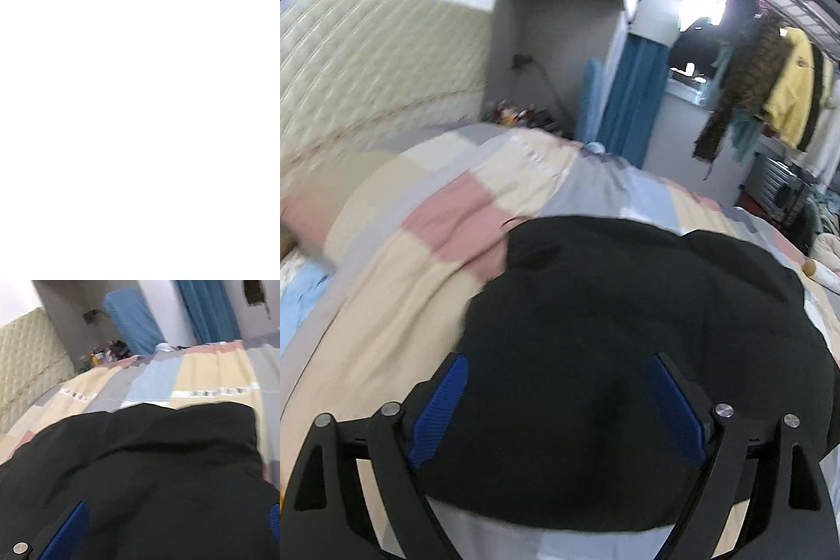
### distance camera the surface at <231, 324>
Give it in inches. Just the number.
68.5

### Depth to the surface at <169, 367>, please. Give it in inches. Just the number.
27.5

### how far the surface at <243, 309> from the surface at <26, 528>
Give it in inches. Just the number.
84.6

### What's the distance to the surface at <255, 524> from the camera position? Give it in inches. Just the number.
5.2

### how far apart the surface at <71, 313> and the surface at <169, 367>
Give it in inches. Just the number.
37.3

